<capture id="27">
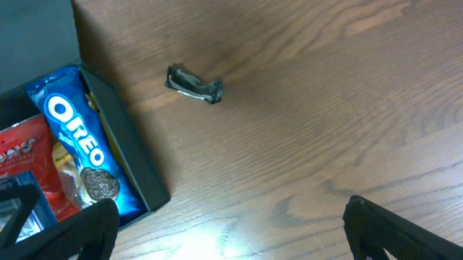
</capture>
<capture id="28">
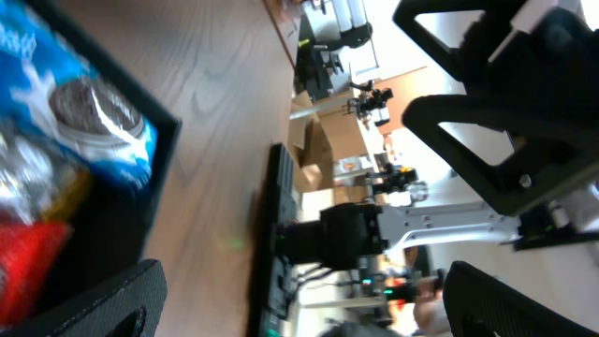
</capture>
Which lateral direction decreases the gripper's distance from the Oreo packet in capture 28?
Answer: left
